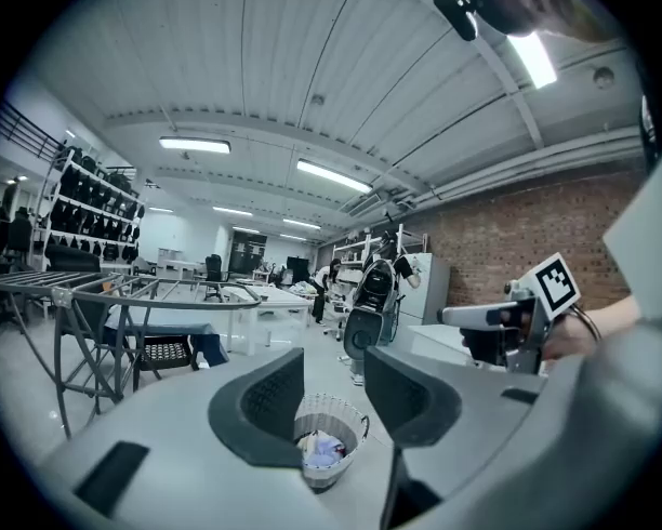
From where the picture was taken, the surface at x=451, y=303 is about 2.06m away.
The z-distance from the camera to the surface at x=440, y=150 is 1.72m.
The picture puts the surface at x=408, y=234 at a depth of 2.50m.
